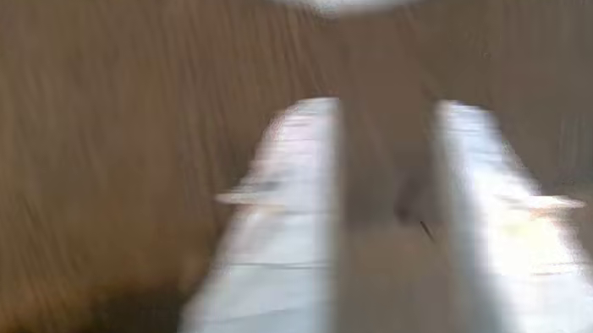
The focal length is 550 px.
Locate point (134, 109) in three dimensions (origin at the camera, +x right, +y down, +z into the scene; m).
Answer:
(-0.151, -0.054, 0.528)

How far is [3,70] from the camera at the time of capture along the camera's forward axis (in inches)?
20.07

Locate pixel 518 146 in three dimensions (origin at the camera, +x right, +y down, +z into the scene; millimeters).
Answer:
(240, -21, 572)

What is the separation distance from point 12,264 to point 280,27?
34.7 centimetres

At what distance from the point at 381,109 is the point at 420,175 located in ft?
0.275

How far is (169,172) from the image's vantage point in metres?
0.546

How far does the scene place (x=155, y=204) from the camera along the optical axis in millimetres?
552

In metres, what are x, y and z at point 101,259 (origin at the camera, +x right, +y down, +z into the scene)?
(-0.192, 0.092, 0.561)

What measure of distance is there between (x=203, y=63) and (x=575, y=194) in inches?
16.84

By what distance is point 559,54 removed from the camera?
0.552 metres

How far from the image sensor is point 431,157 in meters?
0.565

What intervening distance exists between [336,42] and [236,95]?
4.32 inches

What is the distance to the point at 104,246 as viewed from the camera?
55.8 cm

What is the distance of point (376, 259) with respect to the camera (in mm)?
589

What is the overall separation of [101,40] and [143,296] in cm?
25.6

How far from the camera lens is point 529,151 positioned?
57.6 centimetres

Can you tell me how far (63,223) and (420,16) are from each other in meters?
0.402

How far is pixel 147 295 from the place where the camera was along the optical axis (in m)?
0.575
